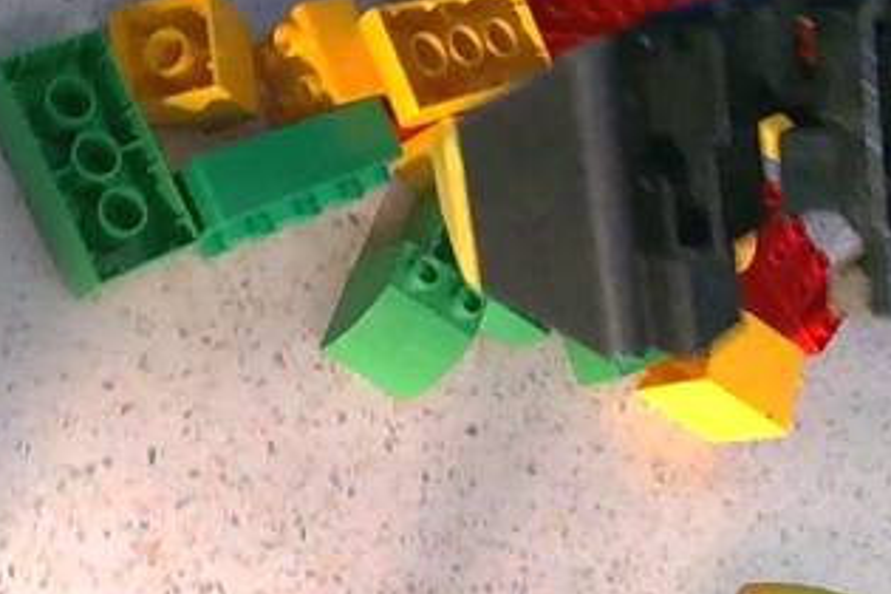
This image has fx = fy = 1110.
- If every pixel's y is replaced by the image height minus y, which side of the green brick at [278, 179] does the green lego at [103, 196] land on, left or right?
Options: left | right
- left
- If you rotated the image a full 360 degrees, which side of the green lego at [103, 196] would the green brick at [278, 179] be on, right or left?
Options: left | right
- right
